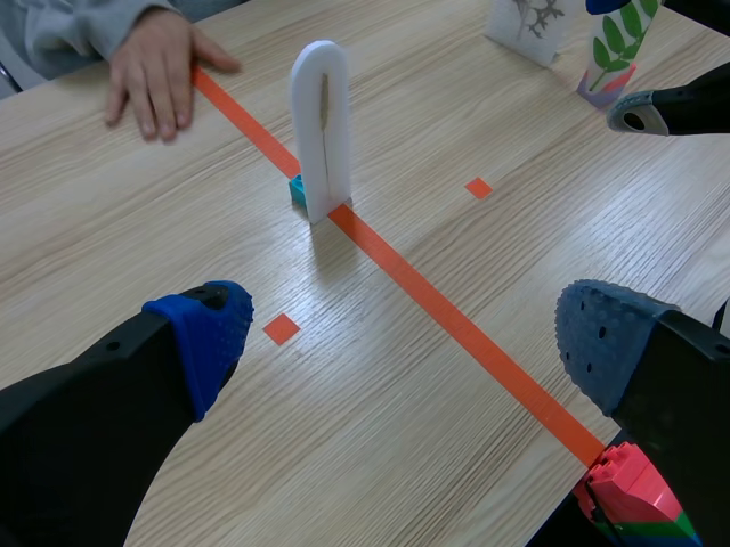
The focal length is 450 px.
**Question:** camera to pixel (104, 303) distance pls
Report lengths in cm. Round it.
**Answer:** 34 centimetres

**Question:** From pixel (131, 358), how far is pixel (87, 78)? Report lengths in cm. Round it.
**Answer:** 52 centimetres

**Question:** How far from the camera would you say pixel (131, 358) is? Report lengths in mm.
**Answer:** 79 millimetres

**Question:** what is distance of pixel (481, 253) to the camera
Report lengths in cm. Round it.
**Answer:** 37 centimetres

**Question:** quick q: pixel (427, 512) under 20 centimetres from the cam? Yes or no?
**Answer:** no

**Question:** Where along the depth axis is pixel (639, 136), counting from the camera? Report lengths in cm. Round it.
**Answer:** 45 centimetres

